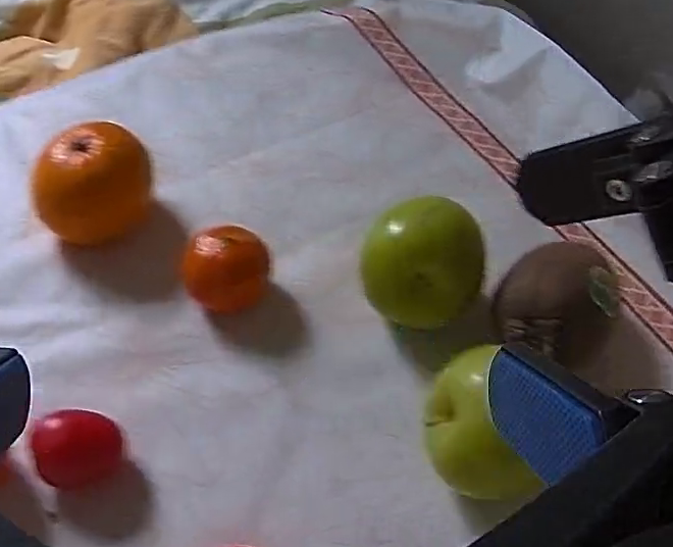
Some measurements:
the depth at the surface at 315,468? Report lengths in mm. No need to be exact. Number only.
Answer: 278
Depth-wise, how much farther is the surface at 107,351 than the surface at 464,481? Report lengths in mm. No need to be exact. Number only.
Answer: 54
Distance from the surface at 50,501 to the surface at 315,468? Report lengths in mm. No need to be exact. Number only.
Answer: 99
